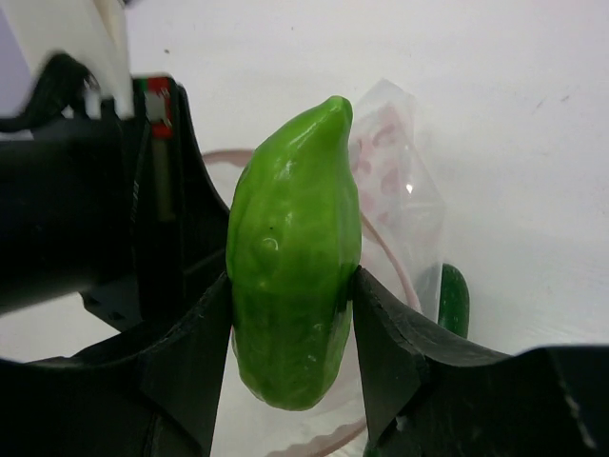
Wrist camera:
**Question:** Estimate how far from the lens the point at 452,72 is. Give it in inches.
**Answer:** ~13.7 in

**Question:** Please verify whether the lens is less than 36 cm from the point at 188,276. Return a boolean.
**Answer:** true

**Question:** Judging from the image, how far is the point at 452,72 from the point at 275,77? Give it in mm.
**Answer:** ~195 mm

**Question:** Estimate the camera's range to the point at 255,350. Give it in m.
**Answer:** ~0.126 m

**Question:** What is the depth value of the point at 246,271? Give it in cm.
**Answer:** ~12.1 cm

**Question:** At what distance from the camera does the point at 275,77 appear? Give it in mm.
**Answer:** ~435 mm

